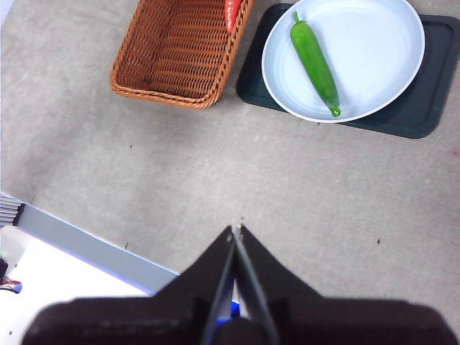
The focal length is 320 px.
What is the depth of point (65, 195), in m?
0.556
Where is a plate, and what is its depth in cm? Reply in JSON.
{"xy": [374, 50], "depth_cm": 42.2}
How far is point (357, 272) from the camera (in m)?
0.374
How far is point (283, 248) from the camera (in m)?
0.410
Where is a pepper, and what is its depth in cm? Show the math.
Position in the image: (315, 60)
Edges: (304, 69), (325, 59)
Apparent size = √((325 - 304)² + (69 - 59)²) = 23 px
Actual size ≈ 2.9 cm
Depth = focal length · actual size / apparent size = 320 · 2.9 / 23 = 40.3 cm
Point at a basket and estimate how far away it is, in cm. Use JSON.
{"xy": [180, 54], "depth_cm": 53.3}
